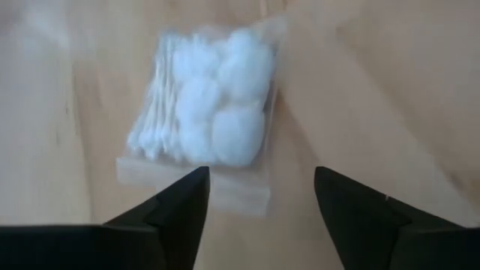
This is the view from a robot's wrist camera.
Q1. The packet seen at x=202, y=112 sits on which side of the fingers, left or right?
a: right
b: left
A1. b

Q2. Based on the wrist camera image, which vertical direction must the end effector shift to point directly at the packet seen at x=202, y=112?
a: down
b: up
A2. b

Q3. How far forward along the gripper's pointing direction does the packet seen at x=202, y=112 sit relative to the gripper's fingertips?
a: 10 millimeters
b: 31 millimeters
c: 54 millimeters
d: 17 millimeters
A3. b

